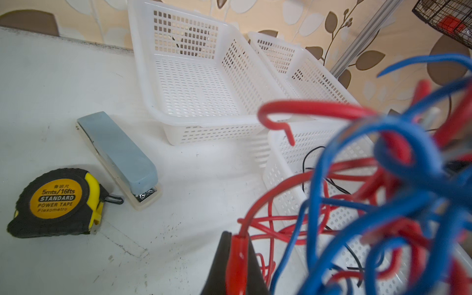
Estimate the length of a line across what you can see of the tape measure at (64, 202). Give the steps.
True size ≈ 7.0 cm
Opposite edges: (62, 168), (66, 234)
Apparent size = sqrt((66 - 62)^2 + (234 - 168)^2) = 66 px
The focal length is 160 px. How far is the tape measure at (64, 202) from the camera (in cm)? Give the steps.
Distance = focal length * true size / apparent size = 160 * 7.0 / 66 = 17.0 cm
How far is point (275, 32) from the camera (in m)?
0.543
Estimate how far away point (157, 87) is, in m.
0.363
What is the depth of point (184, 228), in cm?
23.8
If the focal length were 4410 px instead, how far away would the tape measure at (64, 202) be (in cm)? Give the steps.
Distance = focal length * true size / apparent size = 4410 * 7.0 / 66 = 467.7 cm
